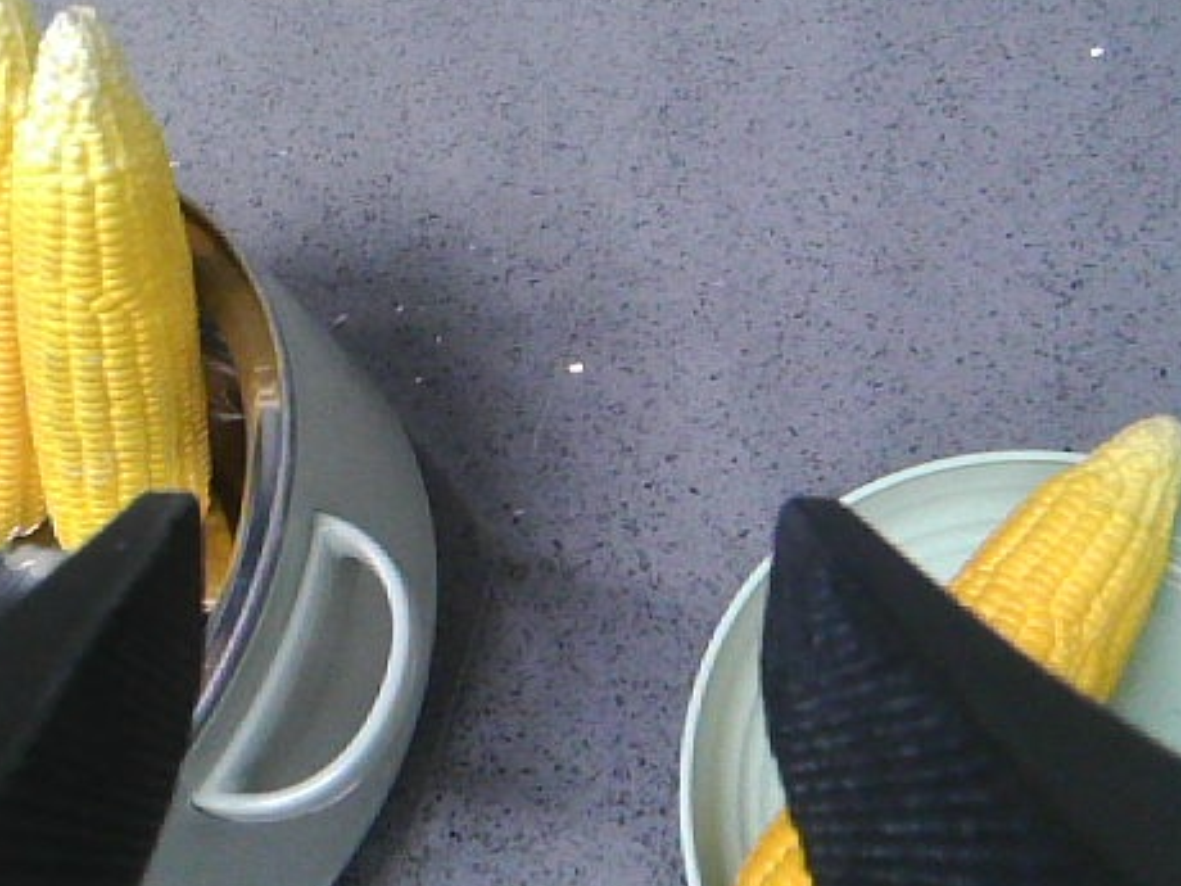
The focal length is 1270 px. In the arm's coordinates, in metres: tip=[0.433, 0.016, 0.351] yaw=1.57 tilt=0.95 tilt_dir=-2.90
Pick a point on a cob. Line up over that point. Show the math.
Cob: pixel (1066, 579)
Where the gripper would land: (768, 880)
Offset right in the picture ≈ 0.083 m
Offset up in the picture ≈ 0.067 m
Picture right, in the arm's axes = (cos(yaw), sin(yaw)) = (cos(1.57), sin(1.57)) = (0.001, 1.000)
Picture up, in the arm's axes = (-sin(yaw), cos(yaw)) = (-1.000, 0.001)
Move = offset right × picture right + offset up × picture up = 0.083 × (0.001, 1.000) + 0.067 × (-1.000, 0.001) = (-0.067, 0.083) m
New position = tip + move = (0.433, 0.016) + (-0.067, 0.083) = (0.366, 0.099) m
Length of the move = √((-0.067)² + 0.083²) = 0.107 m
Lined up before the move (within 0.02 m)? 0.107 ≥ 0.02, so no
